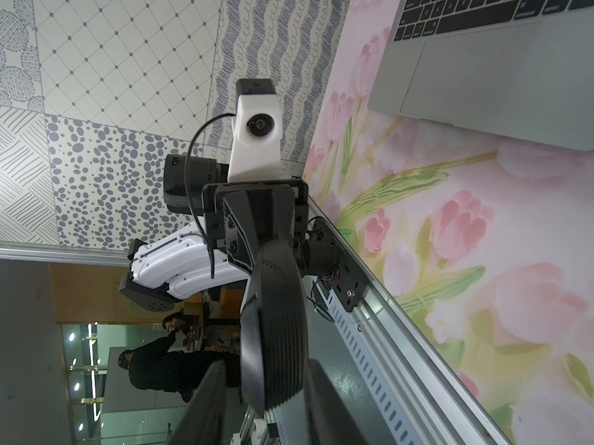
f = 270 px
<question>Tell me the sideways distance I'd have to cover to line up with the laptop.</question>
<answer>0.237m to the right.</answer>
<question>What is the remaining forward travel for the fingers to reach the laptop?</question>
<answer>0.216m.</answer>
